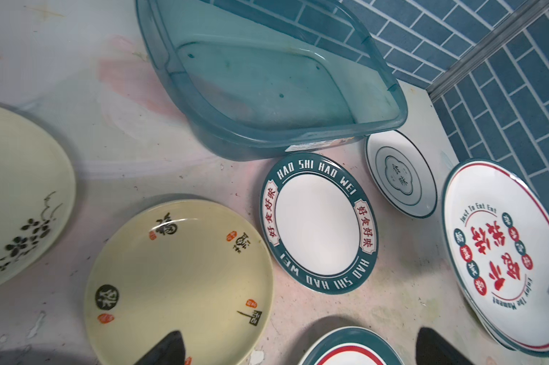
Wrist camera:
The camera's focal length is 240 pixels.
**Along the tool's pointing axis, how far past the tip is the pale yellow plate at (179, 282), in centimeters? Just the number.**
10.4

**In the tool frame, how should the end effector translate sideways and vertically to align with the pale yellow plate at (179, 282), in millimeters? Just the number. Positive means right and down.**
[-112, 80]

